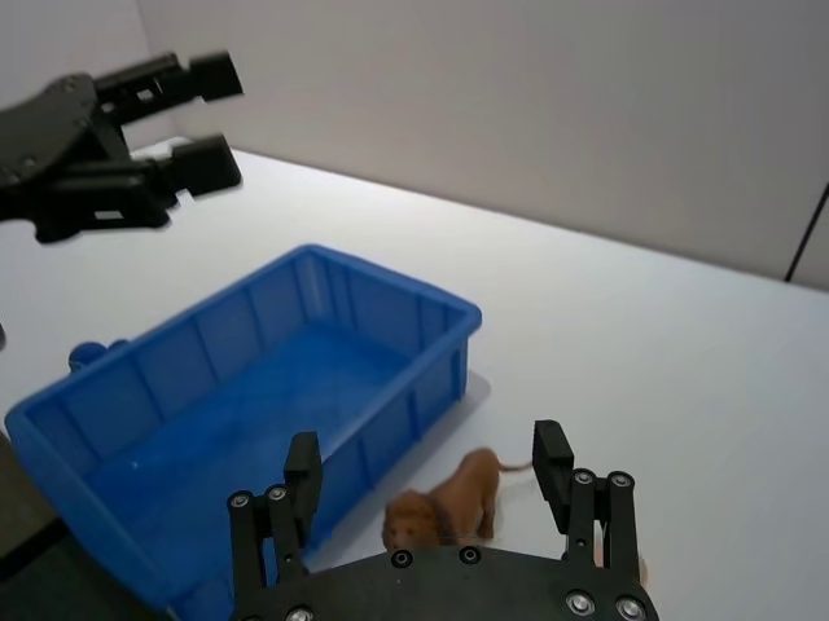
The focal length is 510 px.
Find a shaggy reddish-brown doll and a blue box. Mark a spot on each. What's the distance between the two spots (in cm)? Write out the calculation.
Shaggy reddish-brown doll: at (443, 506), depth ~ 24.1 cm
Blue box: at (390, 277), depth ~ 38.3 cm
Difference across the image ~ 12.2 cm
Depth difference = 38.3 - 24.1 = 14.2 cm
Straight-line distance = sqrt(difference across the image**2 + depth difference**2) = sqrt(12.2**2 + 14.2**2) = 18.7 cm
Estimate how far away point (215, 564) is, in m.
0.21
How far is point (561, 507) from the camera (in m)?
0.14
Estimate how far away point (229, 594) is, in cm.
23.7
